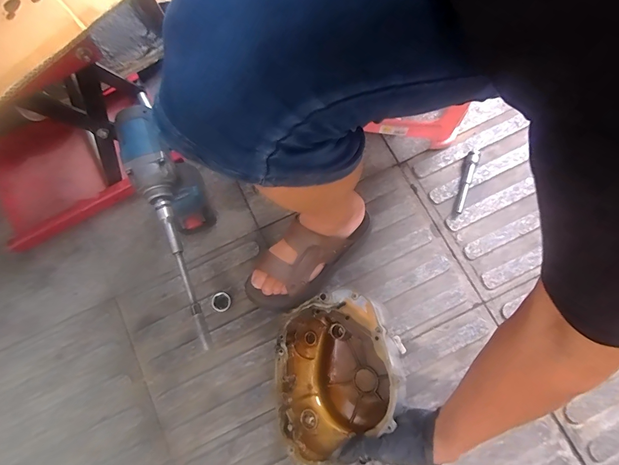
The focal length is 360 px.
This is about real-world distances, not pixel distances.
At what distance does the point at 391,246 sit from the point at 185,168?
0.407 meters

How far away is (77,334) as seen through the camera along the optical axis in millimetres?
610

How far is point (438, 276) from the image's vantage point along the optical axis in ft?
2.183

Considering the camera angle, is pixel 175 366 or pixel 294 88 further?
pixel 175 366

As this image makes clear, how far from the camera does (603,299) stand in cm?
25.2

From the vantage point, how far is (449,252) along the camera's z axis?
676 millimetres

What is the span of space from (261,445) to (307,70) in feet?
1.932

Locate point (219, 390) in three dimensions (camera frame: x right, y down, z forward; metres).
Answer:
(-0.157, 0.272, 0.606)

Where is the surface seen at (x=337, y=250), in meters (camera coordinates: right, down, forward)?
(0.047, 0.031, 0.620)

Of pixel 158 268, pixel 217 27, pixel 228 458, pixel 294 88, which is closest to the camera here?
pixel 217 27

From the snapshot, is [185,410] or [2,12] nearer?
[2,12]

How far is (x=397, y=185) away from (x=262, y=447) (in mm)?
524

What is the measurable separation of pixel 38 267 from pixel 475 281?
0.805 meters

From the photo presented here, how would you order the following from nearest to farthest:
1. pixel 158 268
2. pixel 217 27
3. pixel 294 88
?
pixel 217 27
pixel 294 88
pixel 158 268

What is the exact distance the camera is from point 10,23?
361 millimetres

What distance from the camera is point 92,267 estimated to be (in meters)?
0.630

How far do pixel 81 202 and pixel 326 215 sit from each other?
460 millimetres

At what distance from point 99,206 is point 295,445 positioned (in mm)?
552

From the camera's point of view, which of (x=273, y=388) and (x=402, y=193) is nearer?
(x=273, y=388)

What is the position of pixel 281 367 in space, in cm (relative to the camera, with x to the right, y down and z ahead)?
(-4.9, 23.4, 61.9)

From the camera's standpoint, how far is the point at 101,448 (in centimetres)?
57.4

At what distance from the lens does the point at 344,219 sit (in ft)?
2.014

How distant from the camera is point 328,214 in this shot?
60.9 centimetres
